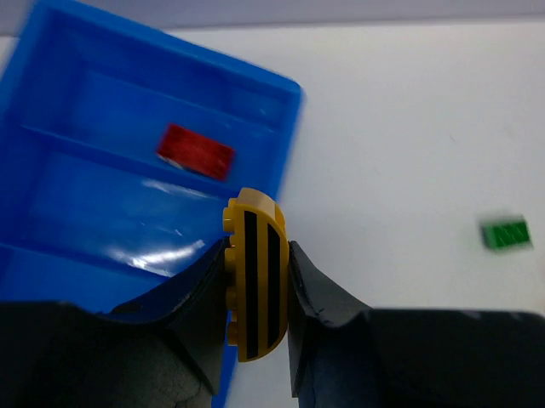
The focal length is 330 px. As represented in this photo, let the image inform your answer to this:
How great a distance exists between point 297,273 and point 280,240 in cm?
1.9

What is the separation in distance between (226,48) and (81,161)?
17.8 centimetres

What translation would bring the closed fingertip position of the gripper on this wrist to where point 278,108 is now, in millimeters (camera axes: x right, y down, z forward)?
(11, -99, 126)

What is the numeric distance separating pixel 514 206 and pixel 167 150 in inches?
15.30

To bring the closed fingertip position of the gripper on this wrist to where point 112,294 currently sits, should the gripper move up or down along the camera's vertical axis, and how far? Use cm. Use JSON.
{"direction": "down", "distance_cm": 5.7}

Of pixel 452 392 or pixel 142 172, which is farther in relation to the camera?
pixel 142 172

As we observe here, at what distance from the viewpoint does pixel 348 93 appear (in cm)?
35.8

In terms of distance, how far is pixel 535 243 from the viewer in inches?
15.08

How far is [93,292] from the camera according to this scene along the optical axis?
10.85 inches

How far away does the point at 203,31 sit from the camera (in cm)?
33.2

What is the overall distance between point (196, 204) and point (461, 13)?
0.359m

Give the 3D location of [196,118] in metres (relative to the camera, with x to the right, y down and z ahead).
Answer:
(-0.070, -0.082, 0.313)

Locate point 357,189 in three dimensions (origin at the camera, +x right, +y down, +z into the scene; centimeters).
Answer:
(8.9, -1.8, 34.5)

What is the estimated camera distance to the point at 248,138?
0.322 meters

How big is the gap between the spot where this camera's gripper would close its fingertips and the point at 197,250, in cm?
16.1

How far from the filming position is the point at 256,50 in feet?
1.122

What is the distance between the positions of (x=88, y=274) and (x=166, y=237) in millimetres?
69

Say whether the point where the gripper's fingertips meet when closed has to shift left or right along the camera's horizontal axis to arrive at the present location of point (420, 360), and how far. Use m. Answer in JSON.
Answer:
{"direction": "right", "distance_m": 0.020}

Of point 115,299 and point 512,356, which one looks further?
point 115,299

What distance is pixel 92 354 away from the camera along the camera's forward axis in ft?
0.131

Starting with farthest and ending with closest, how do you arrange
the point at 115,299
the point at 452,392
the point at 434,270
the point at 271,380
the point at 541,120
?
the point at 541,120, the point at 434,270, the point at 271,380, the point at 115,299, the point at 452,392

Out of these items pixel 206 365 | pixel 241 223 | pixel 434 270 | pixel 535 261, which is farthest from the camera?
pixel 535 261

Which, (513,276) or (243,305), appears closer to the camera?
(243,305)

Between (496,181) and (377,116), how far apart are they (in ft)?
0.533

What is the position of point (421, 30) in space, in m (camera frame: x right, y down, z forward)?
(0.176, -0.207, 0.388)

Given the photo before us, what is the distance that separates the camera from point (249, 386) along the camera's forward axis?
0.298m

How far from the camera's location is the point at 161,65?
26.1 cm
